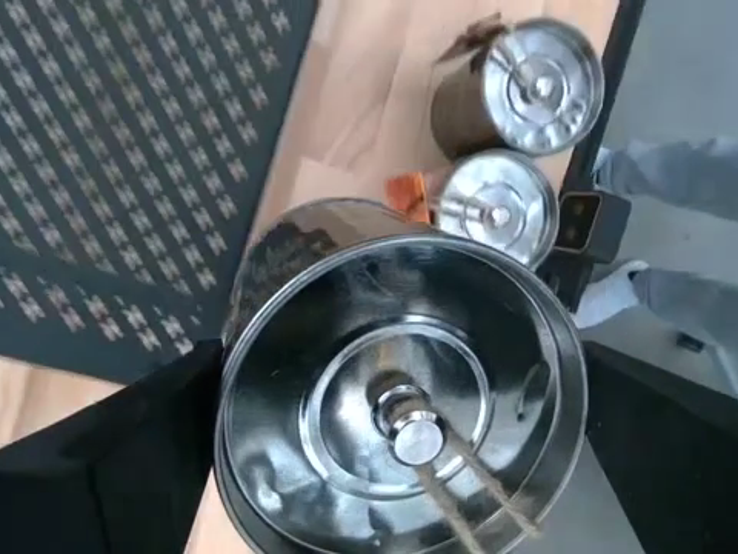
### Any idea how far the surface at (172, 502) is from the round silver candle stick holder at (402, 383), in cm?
My estimate is 4.5 cm.

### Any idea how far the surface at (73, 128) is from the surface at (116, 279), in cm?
My estimate is 6.3 cm.

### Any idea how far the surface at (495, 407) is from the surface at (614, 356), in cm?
My estimate is 2.6 cm.

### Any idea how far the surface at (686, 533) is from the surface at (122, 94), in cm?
My estimate is 22.3 cm.

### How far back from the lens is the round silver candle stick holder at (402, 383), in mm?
Around 98 mm.

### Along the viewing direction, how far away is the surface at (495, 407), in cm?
Estimated at 10.8 cm.

